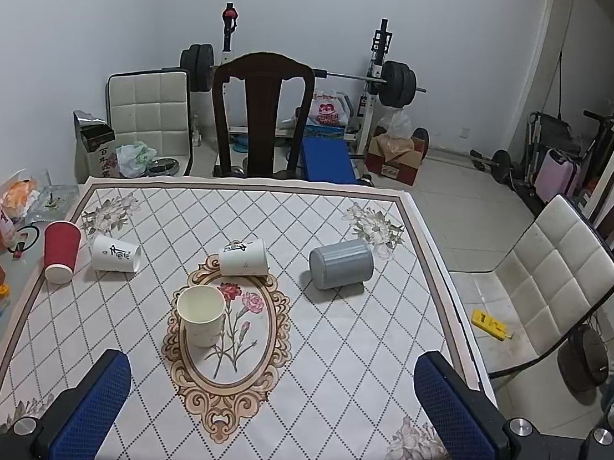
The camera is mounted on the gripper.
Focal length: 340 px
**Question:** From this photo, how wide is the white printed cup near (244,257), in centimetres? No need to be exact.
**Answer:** Roughly 9 cm

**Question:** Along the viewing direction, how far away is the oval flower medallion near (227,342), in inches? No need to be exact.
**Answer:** Roughly 22 in

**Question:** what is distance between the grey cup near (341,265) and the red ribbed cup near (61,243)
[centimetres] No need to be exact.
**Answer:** Roughly 55 cm

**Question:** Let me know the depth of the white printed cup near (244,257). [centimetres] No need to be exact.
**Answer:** Roughly 62 cm

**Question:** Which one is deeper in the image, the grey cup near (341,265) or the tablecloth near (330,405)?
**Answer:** The grey cup

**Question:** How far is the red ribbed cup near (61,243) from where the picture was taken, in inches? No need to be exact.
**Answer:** Roughly 24 in

